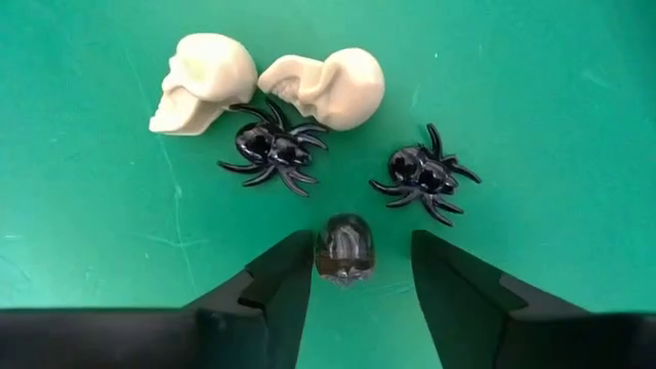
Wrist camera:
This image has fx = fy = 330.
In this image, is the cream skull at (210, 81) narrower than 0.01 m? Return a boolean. false
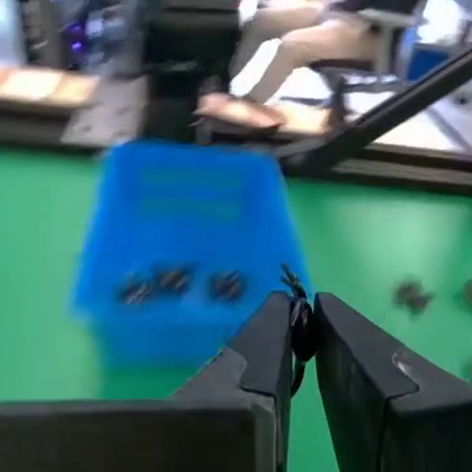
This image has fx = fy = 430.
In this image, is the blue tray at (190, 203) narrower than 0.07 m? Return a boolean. false
